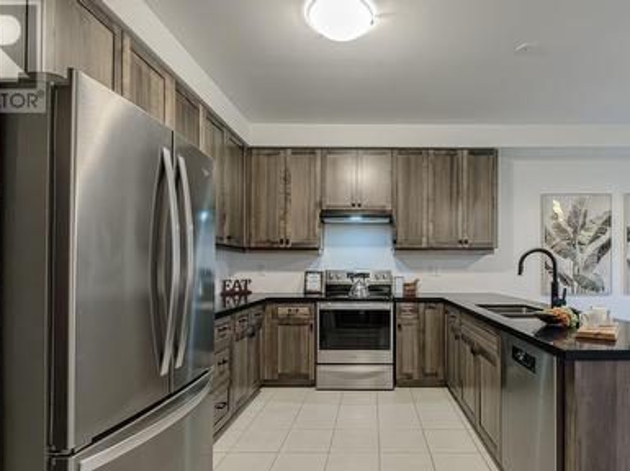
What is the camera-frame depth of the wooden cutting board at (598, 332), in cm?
192.3
